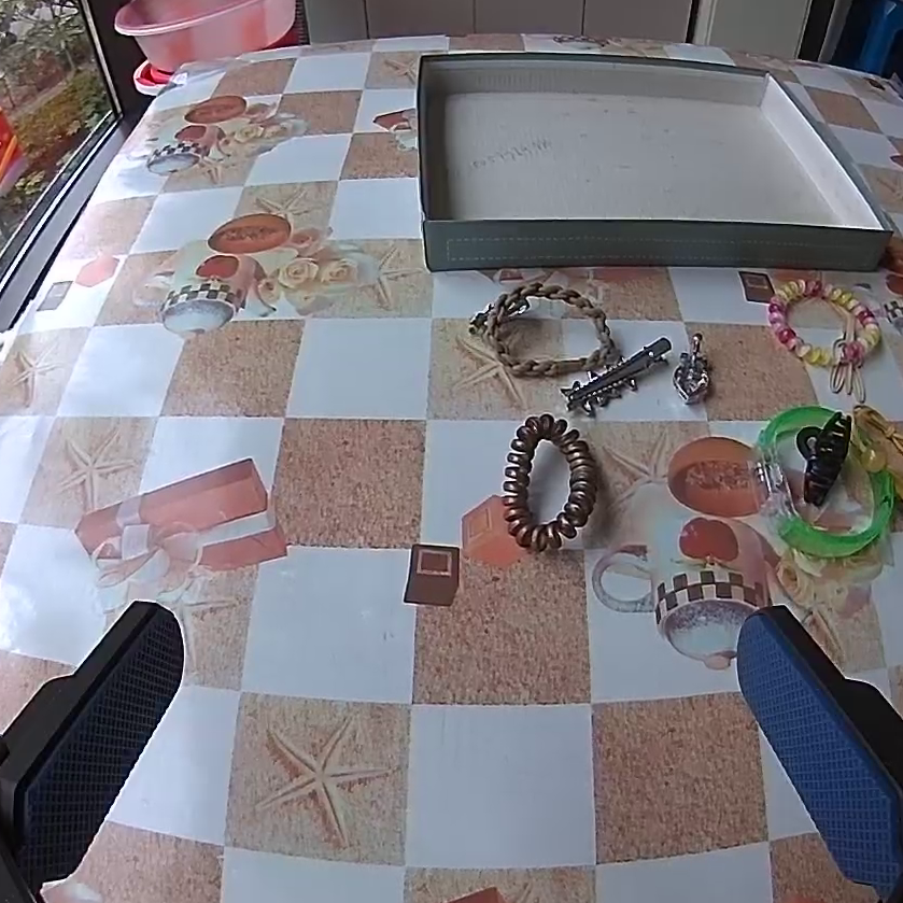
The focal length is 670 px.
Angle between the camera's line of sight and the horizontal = 58 degrees
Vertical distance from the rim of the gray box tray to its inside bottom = 2.9 cm
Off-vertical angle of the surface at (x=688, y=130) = 89 degrees
